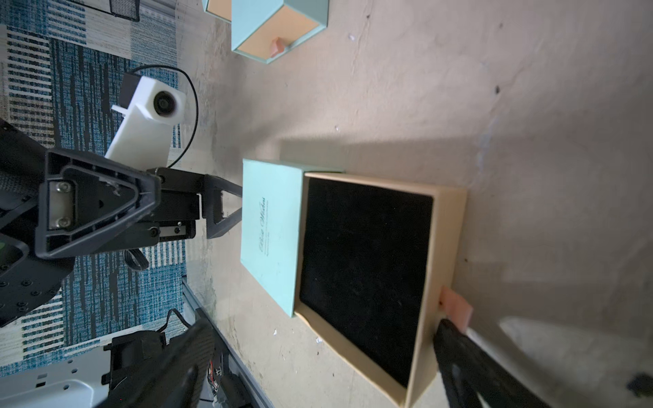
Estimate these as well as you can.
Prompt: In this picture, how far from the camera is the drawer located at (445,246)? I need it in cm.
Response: Roughly 9.3 centimetres.

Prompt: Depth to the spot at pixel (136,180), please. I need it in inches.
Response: The spot at pixel (136,180) sits about 5.7 inches away.

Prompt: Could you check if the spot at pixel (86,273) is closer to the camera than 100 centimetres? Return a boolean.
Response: True

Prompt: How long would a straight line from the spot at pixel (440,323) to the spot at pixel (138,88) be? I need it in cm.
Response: My estimate is 27.6 centimetres.

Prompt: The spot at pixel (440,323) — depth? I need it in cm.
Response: Its depth is about 9.1 centimetres.

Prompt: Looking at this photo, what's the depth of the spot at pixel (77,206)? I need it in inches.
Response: It's roughly 5.9 inches from the lens.

